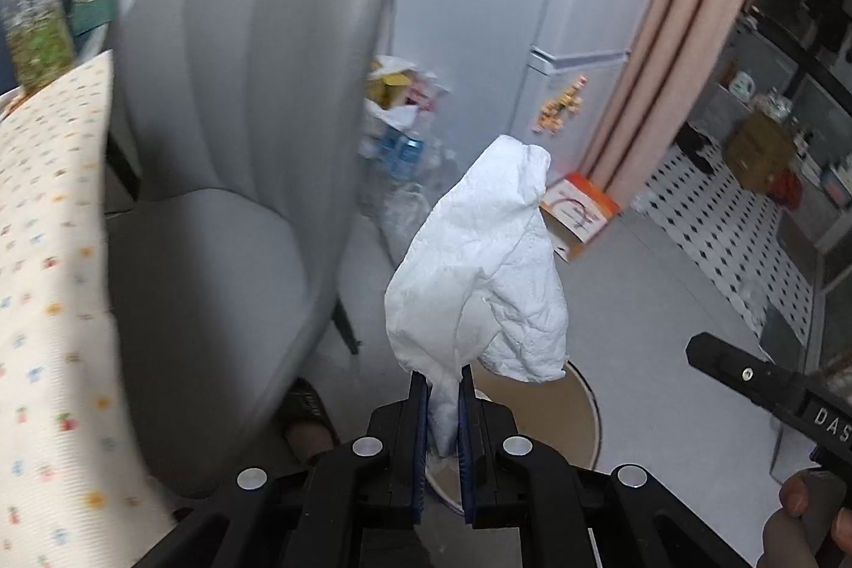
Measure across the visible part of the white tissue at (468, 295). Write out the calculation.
Physical size: about 5.9 cm
Edge pixels: (385, 305), (561, 286)
Size in the image = sqrt((561 - 385)^2 + (305 - 286)^2) = 177 px
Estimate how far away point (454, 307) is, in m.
0.107
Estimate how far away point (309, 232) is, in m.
0.410
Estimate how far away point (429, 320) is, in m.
0.107
